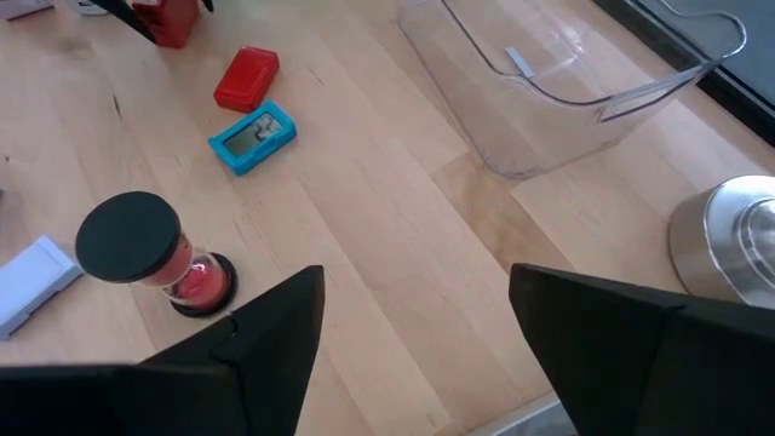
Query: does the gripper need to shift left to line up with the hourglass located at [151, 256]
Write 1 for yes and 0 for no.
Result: 1
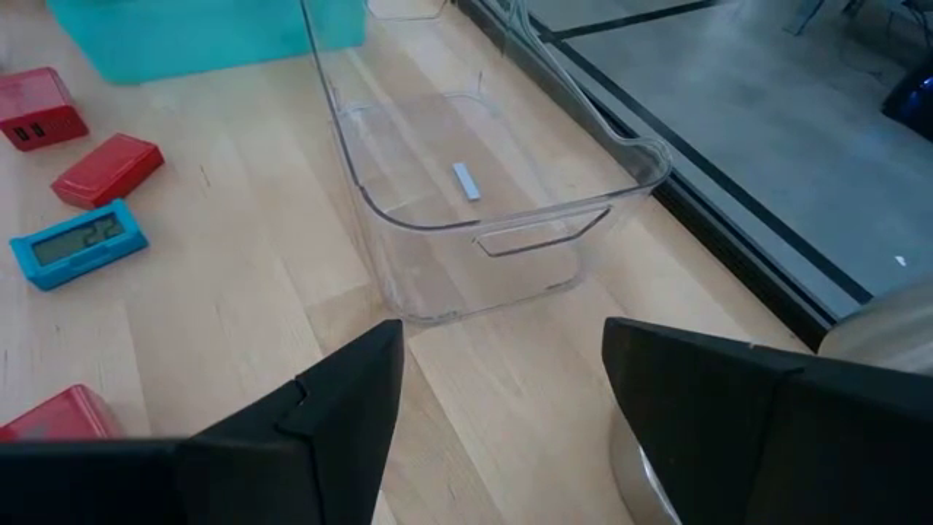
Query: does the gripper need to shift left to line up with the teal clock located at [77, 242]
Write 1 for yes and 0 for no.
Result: 1
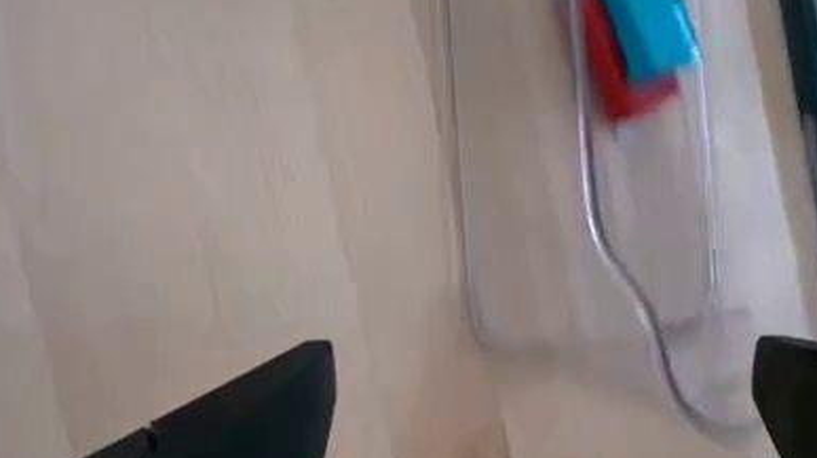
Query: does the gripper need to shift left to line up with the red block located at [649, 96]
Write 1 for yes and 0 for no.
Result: 0
